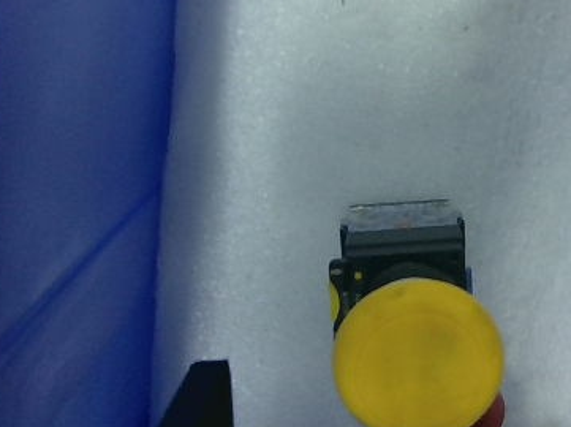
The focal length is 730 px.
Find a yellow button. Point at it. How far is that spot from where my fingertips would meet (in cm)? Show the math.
Where the fingertips would meet: at (442, 379), depth: about 16.0 cm
Yellow button: at (418, 358), depth: about 16.1 cm
Forward = object depth - fingertip depth = 16.1 - 16.0 = 0.1 cm
Right of the fingertips: about -0.5 cm
Down from the fingertips: about -0.4 cm
Distance = sqrt(forward^2 + right^2 + down^2) = sqrt(0.1^2 + (-0.5)^2 + (-0.4)^2) = 0.6 cm
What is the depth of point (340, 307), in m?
0.20
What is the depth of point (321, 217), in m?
0.23
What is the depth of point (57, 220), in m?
0.16
